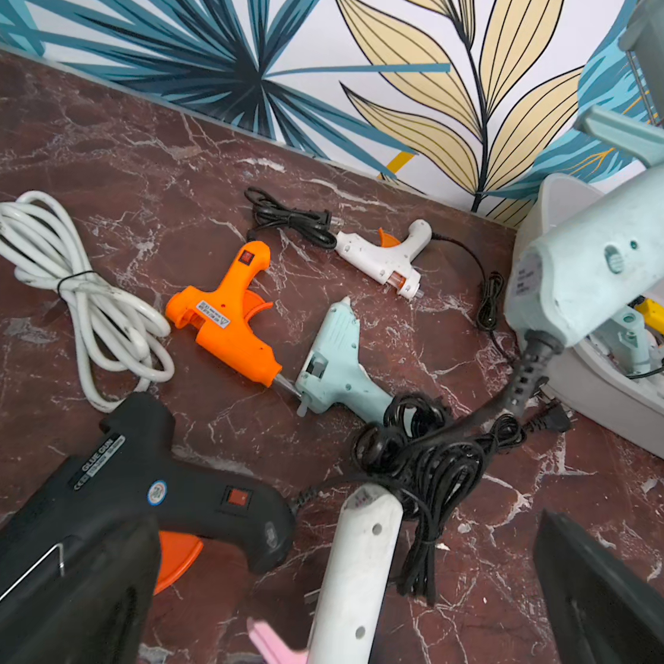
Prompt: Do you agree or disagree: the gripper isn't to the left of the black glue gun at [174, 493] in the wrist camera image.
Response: agree

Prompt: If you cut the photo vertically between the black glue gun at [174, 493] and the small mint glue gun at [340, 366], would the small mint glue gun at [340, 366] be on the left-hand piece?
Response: no

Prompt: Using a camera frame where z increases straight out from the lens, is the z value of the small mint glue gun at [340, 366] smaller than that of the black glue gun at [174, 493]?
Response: no

